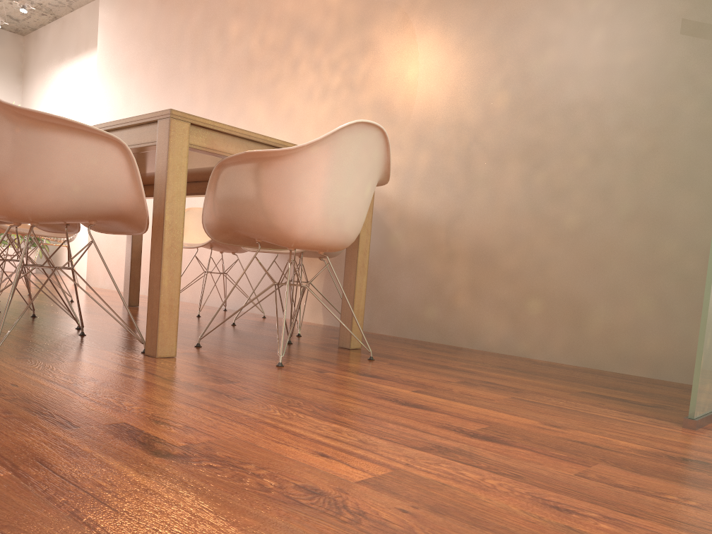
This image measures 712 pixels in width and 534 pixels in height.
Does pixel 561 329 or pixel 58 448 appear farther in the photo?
pixel 561 329

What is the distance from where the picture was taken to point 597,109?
288 centimetres

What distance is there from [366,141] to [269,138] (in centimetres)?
38

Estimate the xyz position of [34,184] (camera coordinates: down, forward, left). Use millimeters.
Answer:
(-246, 1895, 961)

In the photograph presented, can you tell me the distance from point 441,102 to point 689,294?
64.1 inches

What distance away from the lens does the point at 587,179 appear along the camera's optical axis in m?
2.89

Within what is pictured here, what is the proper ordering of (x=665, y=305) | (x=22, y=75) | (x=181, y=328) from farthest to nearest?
(x=22, y=75) → (x=181, y=328) → (x=665, y=305)

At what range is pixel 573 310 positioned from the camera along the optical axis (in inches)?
113

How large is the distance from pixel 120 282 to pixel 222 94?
2.08 m

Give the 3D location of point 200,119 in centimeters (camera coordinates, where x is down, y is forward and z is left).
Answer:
(-49, 214, 52)

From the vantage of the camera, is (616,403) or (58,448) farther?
(616,403)

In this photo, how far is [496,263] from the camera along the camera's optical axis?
124 inches

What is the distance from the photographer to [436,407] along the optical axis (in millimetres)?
1616

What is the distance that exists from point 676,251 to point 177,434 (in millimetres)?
2239

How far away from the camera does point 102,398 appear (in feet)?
4.62

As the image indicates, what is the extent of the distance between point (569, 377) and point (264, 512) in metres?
1.89

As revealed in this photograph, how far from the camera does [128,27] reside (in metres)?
5.86

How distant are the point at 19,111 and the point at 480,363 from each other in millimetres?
1903

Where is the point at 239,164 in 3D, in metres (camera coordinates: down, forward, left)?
(-0.36, 2.24, 0.41)

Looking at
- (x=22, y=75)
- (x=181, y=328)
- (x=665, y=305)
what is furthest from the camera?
(x=22, y=75)

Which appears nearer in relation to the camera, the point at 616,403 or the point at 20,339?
the point at 616,403

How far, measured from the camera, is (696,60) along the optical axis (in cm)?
263

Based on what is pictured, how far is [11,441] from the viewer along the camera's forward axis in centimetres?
103
